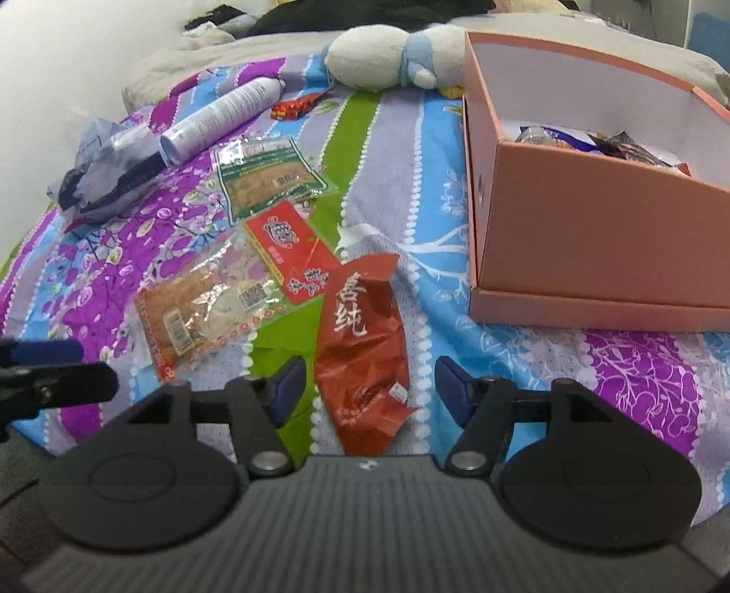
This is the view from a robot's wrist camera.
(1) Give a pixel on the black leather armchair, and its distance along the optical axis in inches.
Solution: No black leather armchair visible
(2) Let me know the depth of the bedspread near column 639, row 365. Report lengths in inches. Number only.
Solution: 6.0
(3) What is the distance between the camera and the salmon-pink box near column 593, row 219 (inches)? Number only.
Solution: 4.9
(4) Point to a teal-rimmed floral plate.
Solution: Teal-rimmed floral plate not visible
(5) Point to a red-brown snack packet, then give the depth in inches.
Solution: column 362, row 351, 5.5 inches
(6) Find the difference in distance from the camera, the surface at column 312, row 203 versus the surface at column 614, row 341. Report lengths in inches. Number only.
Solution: 4.9
